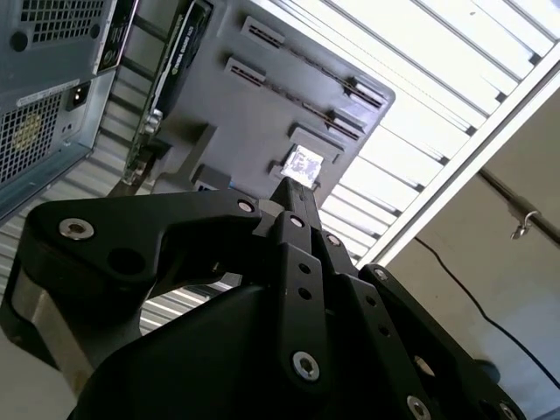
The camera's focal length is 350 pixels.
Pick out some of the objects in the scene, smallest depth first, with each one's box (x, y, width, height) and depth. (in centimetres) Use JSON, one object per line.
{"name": "gray computer case", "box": [0, 0, 136, 222], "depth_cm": 23.7}
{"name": "silver CPU chip", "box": [281, 145, 43, 43], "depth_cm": 36.7}

